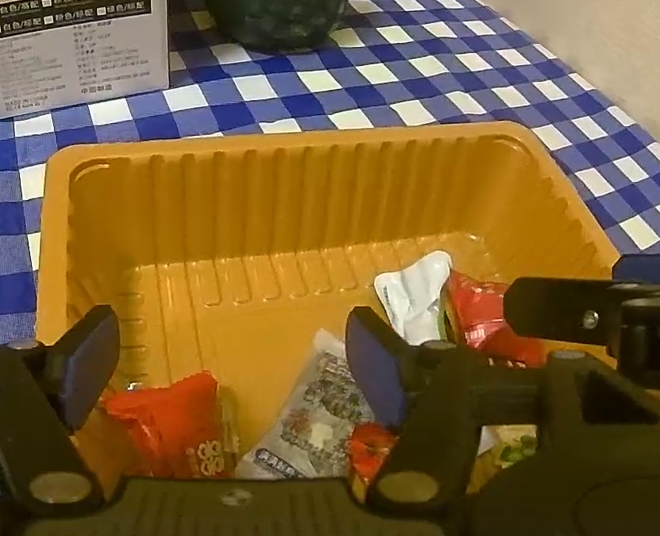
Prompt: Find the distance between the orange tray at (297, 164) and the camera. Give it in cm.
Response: 29.5

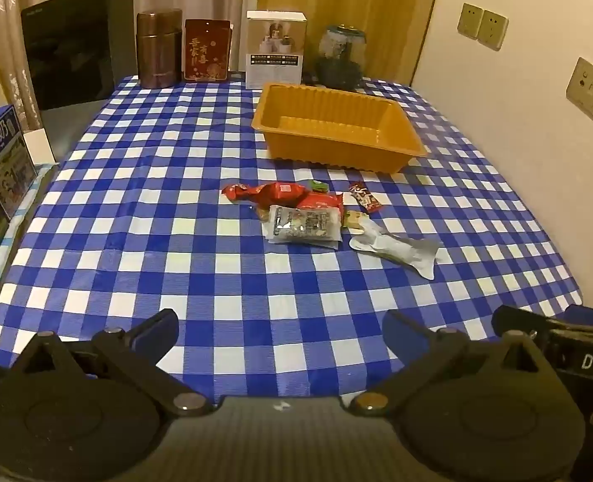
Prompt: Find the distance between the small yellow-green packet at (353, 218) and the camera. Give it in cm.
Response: 39.1

